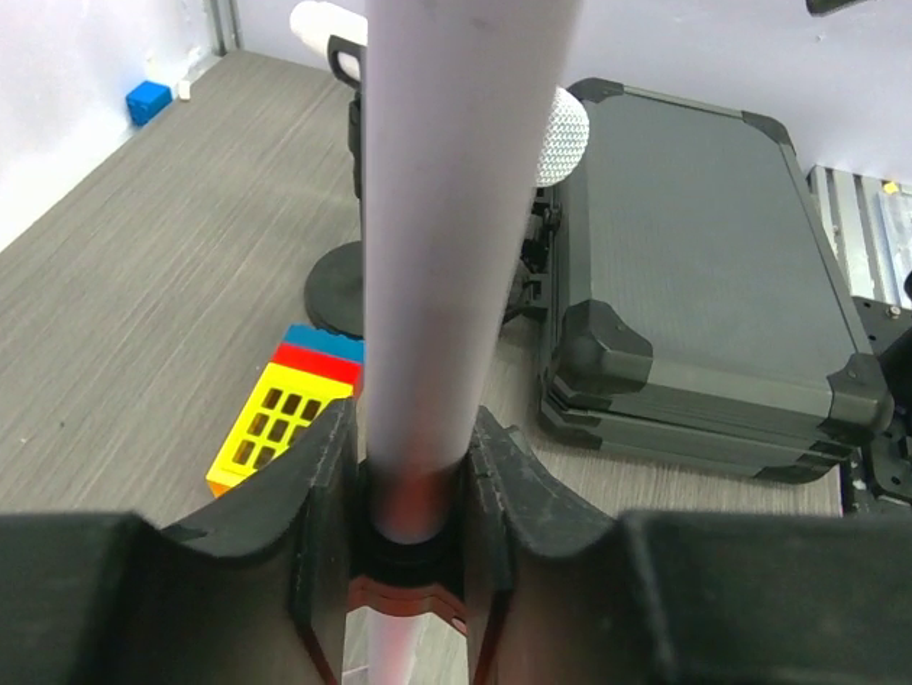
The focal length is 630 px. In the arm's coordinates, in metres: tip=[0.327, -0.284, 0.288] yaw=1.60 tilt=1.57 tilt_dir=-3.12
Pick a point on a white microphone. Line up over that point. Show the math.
White microphone: pixel (566, 135)
Going straight down, the gripper lands at: (400, 676)
Gap right in the image ≈ 0.067 m
Gap up in the image ≈ 0.147 m
Image right, in the arm's axes = (cos(yaw), sin(yaw)) = (cos(1.60), sin(1.60)) = (-0.029, 1.000)
Image up, in the arm's axes = (-sin(yaw), cos(yaw)) = (-1.000, -0.029)
Move = gap right * image right + gap up * image up = 0.067 * (-0.029, 1.000) + 0.147 * (-1.000, -0.029) = (-0.149, 0.063) m
Goal = tip + move = (0.327, -0.284) + (-0.149, 0.063) = (0.178, -0.221) m
Distance to move = sqrt((-0.149)^2 + 0.063^2) = 0.162 m
Lined up before the move (within 0.02 m)? 0.162 >= 0.02, so no
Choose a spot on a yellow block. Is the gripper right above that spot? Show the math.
Yellow block: pixel (290, 396)
Going straight down, the gripper lands at: (400, 676)
Gap right in the image ≈ -0.077 m
Gap up in the image ≈ 0.166 m
Image right, in the arm's axes = (cos(yaw), sin(yaw)) = (cos(1.60), sin(1.60)) = (-0.029, 1.000)
Image up, in the arm's axes = (-sin(yaw), cos(yaw)) = (-1.000, -0.029)
Move = gap right * image right + gap up * image up = -0.077 * (-0.029, 1.000) + 0.166 * (-1.000, -0.029) = (-0.164, -0.082) m
Goal = tip + move = (0.327, -0.284) + (-0.164, -0.082) = (0.163, -0.366) m
Distance to move = sqrt((-0.164)^2 + (-0.082)^2) = 0.183 m
Lined up (within 0.02 m)? 0.183 >= 0.02, so no
